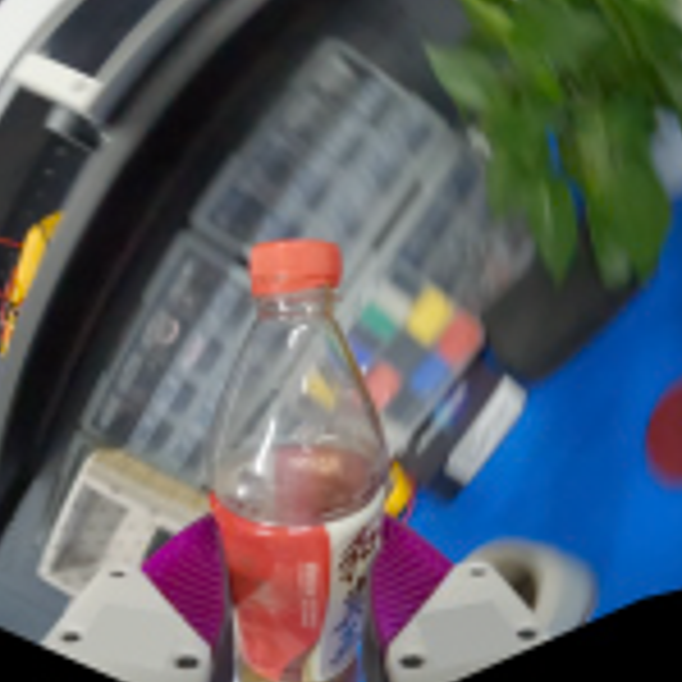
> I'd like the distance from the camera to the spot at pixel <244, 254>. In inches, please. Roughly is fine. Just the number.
16
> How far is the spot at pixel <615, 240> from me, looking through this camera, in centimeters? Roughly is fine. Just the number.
24
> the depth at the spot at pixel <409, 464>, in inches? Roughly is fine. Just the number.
17
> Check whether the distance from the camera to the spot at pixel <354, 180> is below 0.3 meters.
no
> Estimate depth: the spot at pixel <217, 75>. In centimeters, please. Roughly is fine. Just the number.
31
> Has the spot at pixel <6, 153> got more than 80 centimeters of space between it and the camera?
no
